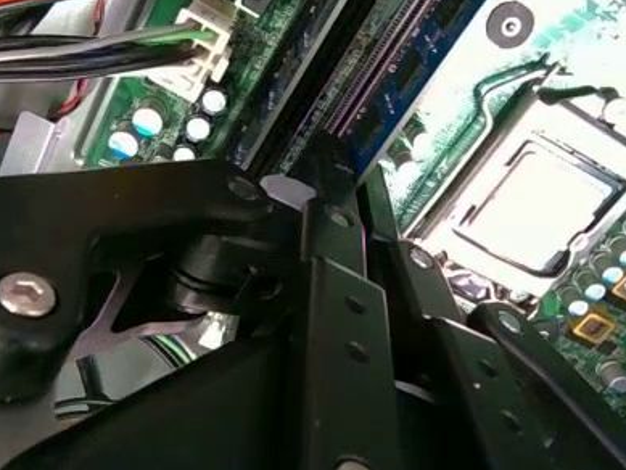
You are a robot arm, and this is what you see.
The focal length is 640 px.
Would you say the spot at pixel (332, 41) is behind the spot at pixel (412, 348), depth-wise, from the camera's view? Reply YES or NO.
YES.
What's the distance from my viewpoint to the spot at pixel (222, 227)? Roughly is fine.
Around 11 cm.
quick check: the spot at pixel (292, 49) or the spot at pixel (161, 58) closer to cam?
The spot at pixel (161, 58).
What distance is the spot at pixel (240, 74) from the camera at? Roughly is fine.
Around 16 cm.
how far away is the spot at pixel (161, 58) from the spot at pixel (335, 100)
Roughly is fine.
Around 5 cm.
